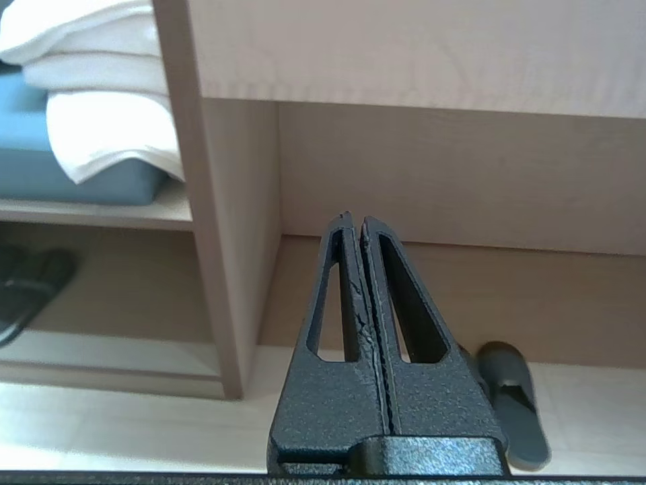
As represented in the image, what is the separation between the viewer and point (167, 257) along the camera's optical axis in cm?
104.4

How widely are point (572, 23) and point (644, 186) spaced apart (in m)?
0.868

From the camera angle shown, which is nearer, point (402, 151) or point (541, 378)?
point (541, 378)

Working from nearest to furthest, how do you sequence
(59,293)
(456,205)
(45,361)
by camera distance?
1. (45,361)
2. (59,293)
3. (456,205)

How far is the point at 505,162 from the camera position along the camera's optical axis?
105.9 cm

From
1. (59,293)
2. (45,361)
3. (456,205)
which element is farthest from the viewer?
(456,205)

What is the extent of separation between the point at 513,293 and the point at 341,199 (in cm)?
49.5

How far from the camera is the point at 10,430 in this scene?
0.788 meters

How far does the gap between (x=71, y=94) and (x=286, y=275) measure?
0.637m

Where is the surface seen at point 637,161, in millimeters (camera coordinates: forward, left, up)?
(1028, -753, 194)

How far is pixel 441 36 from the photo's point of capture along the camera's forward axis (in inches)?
16.78

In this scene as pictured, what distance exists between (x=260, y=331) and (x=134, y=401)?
0.287 m

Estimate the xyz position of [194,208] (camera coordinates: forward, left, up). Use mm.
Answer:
(578, 170, 45)

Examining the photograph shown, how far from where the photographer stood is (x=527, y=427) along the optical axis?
0.790 metres

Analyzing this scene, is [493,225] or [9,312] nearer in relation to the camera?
[9,312]

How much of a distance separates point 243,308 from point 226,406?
0.696ft

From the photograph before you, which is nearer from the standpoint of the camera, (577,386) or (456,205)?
(577,386)

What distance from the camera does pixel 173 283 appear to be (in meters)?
0.982

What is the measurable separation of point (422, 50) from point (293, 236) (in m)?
0.837

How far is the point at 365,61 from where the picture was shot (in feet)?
1.467

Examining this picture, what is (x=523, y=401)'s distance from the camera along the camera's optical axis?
826 millimetres

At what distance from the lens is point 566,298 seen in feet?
3.500

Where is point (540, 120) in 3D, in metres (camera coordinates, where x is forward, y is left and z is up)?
(0.990, -0.498, 0.279)
